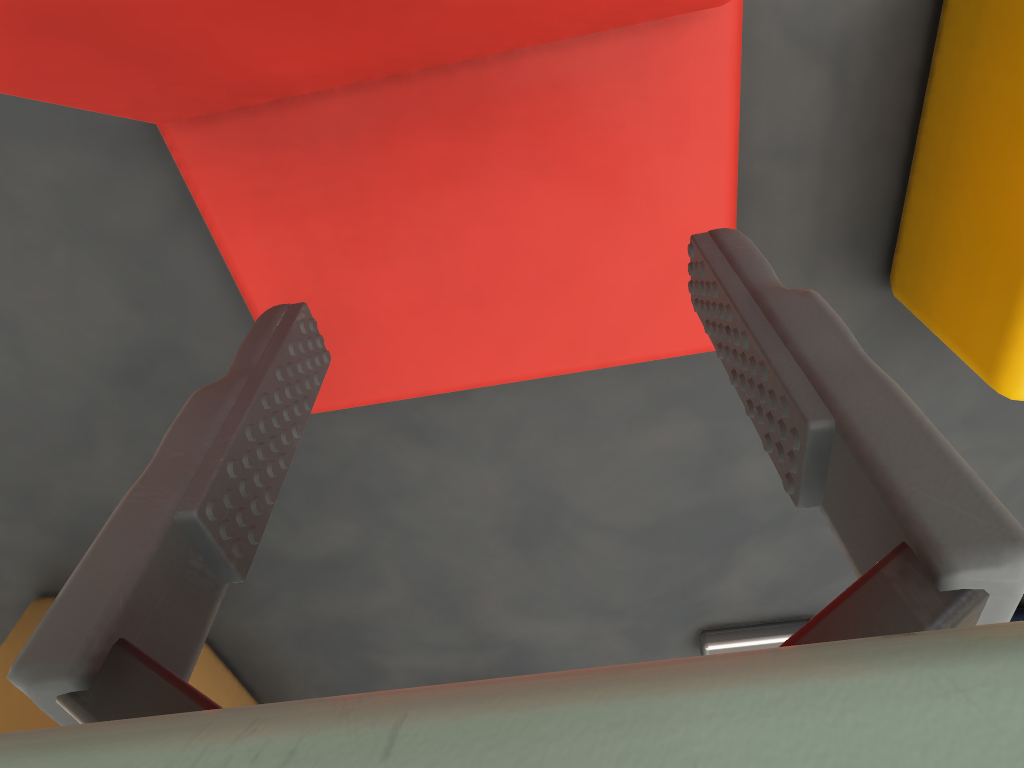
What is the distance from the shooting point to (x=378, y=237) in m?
0.165

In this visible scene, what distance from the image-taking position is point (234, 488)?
9.5 cm

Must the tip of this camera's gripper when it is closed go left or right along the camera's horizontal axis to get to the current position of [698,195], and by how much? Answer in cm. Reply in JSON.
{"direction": "right", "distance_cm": 5.0}

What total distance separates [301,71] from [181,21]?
1.42 inches

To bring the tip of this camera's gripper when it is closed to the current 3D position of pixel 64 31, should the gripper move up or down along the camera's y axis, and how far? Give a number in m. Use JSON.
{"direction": "up", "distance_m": 0.027}

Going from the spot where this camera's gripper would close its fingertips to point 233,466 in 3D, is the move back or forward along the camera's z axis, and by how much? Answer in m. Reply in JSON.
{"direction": "back", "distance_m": 0.040}

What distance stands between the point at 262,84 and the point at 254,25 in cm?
3.5

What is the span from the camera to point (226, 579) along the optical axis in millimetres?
93

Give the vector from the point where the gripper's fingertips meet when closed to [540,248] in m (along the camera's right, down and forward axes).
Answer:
(0.010, -0.018, 0.034)

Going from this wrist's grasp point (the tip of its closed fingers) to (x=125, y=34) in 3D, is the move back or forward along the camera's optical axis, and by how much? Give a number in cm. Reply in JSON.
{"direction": "back", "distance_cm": 5.0}

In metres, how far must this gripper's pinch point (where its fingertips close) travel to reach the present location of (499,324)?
0.048

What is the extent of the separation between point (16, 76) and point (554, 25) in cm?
8.8

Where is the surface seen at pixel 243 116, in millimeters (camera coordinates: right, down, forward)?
(-63, -63, 147)

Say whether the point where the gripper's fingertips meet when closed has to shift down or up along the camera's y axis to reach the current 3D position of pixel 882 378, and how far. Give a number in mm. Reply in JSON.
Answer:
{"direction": "down", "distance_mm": 17}

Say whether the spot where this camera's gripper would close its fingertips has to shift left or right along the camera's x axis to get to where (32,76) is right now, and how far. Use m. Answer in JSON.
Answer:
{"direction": "left", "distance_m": 0.069}

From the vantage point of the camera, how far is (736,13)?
0.136 metres

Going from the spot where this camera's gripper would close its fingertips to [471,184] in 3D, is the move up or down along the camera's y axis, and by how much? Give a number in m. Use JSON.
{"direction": "up", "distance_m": 0.032}

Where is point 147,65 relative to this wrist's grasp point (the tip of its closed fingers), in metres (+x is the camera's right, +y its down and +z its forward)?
(-0.055, -0.032, -0.036)

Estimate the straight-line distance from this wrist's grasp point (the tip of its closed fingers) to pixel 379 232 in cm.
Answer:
5.0

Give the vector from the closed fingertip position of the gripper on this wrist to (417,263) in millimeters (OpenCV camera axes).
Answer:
(-23, -15, 36)
